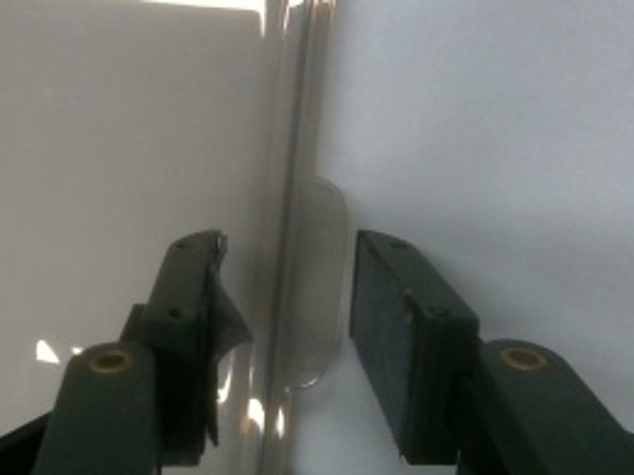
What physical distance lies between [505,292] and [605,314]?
20mm

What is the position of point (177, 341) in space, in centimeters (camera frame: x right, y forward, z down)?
(-1.9, 7.0, 1.4)

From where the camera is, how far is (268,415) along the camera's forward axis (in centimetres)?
12.1

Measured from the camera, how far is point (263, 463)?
12.6cm

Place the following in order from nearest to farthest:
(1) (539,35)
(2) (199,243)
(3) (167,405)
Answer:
(3) (167,405), (2) (199,243), (1) (539,35)

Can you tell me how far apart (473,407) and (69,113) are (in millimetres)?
103

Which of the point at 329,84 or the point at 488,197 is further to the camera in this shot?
the point at 488,197

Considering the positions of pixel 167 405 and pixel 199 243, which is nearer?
pixel 167 405

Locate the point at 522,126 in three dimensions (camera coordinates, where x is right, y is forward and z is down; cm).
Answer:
(4.3, 12.1, -2.4)

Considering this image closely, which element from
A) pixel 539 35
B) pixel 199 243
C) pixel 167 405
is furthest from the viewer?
pixel 539 35

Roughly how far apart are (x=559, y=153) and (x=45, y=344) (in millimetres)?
138

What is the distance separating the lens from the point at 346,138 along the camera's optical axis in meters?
0.108

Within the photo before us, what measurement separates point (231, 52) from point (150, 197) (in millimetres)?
37

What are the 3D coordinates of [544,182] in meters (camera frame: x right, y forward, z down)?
(0.048, 0.122, -0.012)

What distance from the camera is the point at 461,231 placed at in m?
0.126

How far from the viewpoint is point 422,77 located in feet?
0.399

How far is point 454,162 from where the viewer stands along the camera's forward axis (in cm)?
12.4

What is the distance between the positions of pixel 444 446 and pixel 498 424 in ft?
0.049

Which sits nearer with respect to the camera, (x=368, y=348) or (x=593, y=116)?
(x=368, y=348)

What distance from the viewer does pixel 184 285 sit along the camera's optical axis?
8.0 centimetres

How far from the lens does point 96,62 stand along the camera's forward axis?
4.36 inches

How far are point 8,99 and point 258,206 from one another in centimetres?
6.9

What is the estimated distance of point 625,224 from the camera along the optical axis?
12.1cm
